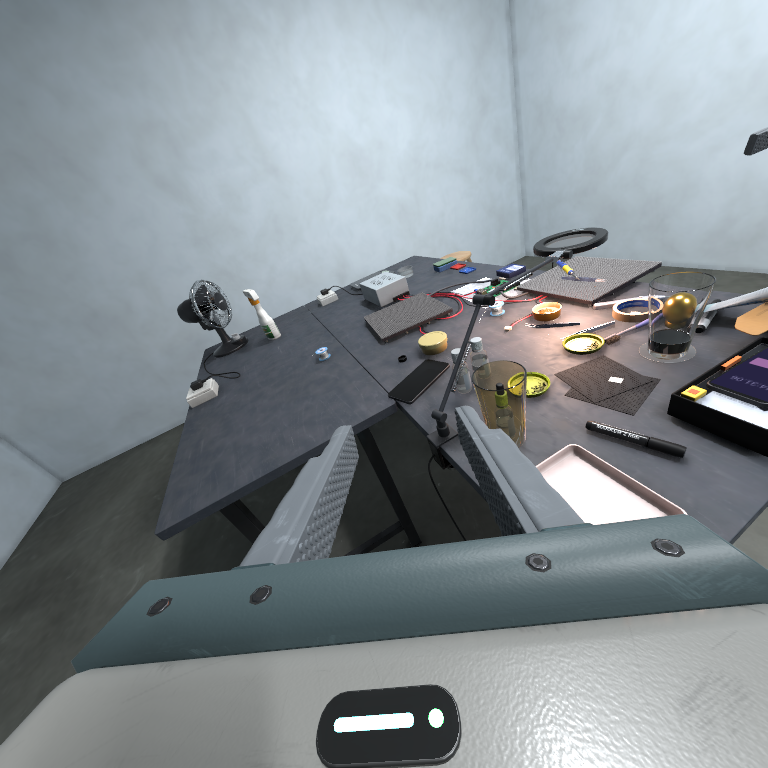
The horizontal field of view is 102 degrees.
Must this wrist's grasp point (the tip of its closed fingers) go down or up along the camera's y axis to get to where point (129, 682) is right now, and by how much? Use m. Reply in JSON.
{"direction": "down", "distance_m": 0.019}

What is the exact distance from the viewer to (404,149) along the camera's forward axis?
2554 millimetres

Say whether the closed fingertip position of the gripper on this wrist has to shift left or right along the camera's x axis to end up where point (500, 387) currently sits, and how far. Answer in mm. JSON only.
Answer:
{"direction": "right", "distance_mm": 162}

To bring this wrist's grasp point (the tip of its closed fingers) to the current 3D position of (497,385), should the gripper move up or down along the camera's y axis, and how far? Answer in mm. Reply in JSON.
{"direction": "up", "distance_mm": 30}

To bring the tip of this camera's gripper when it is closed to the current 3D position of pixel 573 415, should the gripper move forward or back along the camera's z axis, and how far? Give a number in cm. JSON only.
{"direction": "forward", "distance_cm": 32.6}

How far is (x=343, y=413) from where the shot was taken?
29.50 inches

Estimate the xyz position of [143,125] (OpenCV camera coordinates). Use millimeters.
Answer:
(-1489, -1600, 1924)

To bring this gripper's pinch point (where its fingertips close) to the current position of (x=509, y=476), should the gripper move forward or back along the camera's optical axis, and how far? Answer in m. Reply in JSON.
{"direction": "back", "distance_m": 0.094}

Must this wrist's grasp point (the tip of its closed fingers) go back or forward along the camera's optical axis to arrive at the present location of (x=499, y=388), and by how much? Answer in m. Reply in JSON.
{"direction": "forward", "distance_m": 0.266}

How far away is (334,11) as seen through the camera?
6.756ft

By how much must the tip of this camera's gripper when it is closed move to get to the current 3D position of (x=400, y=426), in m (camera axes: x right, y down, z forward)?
(0.081, 0.214, 1.594)

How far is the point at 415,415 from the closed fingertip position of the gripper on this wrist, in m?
0.459

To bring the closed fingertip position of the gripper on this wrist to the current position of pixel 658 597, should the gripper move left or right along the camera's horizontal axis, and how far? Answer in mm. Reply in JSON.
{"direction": "right", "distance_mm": 31}

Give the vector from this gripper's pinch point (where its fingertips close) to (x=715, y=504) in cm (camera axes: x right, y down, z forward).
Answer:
(37.3, 10.8, 15.8)

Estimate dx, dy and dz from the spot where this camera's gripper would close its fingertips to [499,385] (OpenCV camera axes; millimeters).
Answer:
(161, -30, 266)

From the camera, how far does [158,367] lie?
2482 mm

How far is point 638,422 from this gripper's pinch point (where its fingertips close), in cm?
47.0
